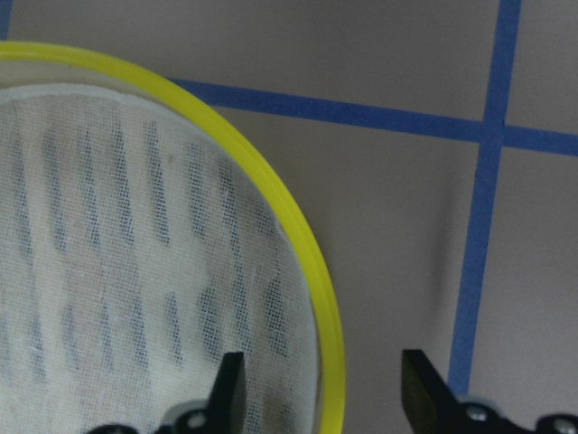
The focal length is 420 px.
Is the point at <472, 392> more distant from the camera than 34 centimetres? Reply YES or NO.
NO
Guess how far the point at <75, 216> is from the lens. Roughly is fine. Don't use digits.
eighteen centimetres
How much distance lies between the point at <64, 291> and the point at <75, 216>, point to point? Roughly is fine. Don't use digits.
three centimetres
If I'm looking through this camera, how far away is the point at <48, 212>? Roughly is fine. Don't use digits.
eighteen centimetres
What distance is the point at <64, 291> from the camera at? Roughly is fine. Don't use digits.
eighteen centimetres
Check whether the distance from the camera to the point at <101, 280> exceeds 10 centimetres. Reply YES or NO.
YES
